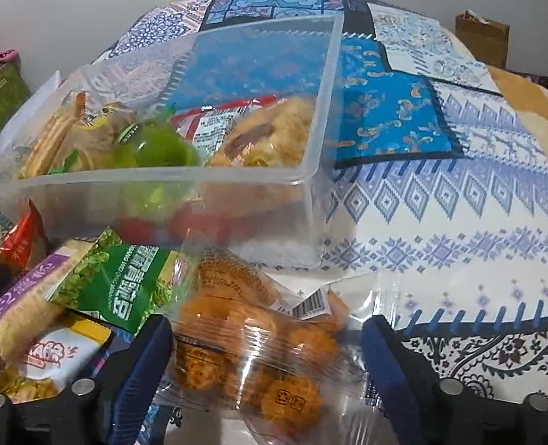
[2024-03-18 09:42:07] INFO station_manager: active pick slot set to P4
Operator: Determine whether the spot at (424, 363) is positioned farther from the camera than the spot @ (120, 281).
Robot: no
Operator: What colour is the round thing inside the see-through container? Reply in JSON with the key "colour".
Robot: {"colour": "green"}
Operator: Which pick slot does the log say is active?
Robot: Slot P4
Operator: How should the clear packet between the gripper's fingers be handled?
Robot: Grip it gently so that the food inside isn't crushed and the wrapper doesn't tear.
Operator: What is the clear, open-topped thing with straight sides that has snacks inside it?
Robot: A clear plastic bin
